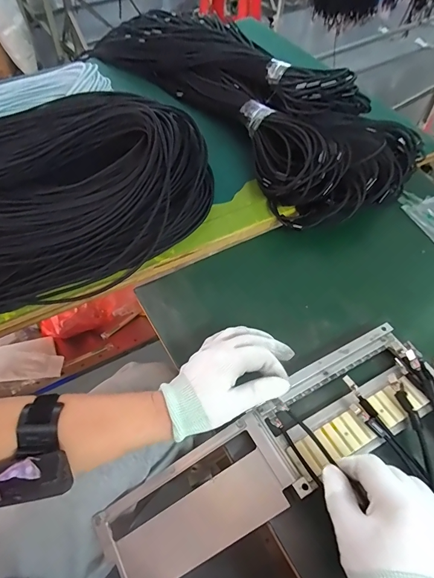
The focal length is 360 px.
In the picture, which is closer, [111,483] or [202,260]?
[111,483]

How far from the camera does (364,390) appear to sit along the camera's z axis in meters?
0.389

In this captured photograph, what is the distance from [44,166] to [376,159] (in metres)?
0.453

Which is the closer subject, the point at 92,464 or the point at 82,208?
the point at 92,464

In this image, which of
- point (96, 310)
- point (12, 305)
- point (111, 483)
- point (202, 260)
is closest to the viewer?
point (111, 483)

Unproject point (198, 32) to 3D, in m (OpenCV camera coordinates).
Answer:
(-0.038, -0.470, 0.695)

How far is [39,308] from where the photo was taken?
418 mm

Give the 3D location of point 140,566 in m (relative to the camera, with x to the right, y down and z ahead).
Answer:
(-0.073, 0.267, 0.322)

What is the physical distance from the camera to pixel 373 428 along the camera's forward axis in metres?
0.359

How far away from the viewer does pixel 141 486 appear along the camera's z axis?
1.174ft

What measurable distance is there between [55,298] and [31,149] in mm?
235

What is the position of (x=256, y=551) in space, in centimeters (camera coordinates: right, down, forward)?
(11.1, 75.3, 99.0)

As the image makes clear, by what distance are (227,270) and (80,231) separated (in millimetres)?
201

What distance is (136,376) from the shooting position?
39.0cm

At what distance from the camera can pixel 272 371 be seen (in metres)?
0.350

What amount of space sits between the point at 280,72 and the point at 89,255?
0.426m

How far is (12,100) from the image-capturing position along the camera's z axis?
64.1 centimetres

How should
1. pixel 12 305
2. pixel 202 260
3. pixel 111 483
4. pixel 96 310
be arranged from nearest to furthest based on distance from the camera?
pixel 111 483, pixel 12 305, pixel 202 260, pixel 96 310

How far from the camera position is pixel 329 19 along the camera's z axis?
2192 millimetres

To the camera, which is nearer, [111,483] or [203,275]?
[111,483]

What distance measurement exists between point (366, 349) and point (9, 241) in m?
0.440

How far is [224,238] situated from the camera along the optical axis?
502 mm

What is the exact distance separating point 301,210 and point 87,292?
0.309 metres
